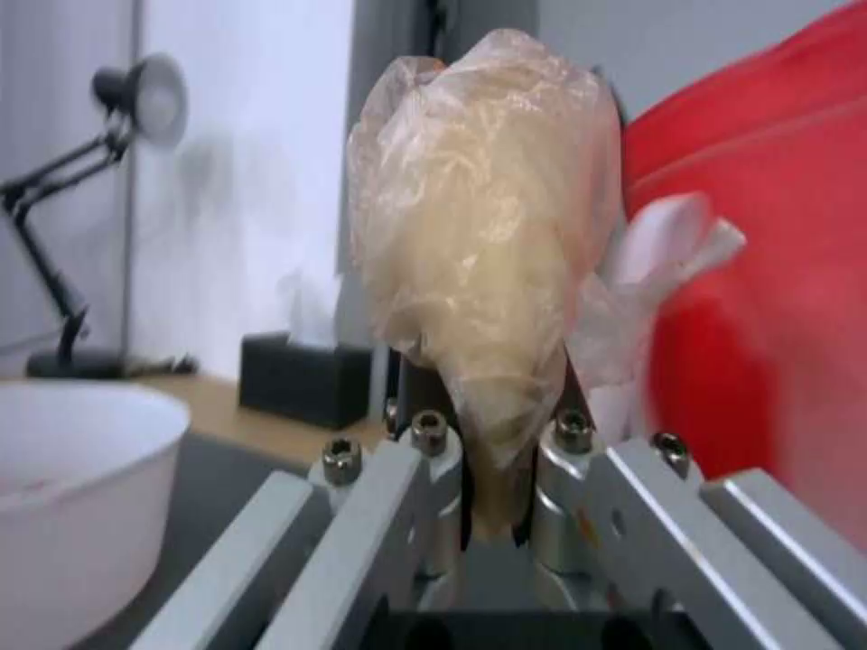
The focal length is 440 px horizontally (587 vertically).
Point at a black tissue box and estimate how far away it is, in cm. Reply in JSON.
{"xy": [308, 385], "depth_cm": 72.3}
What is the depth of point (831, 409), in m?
0.12
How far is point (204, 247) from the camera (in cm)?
94.0
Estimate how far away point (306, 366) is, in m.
0.72
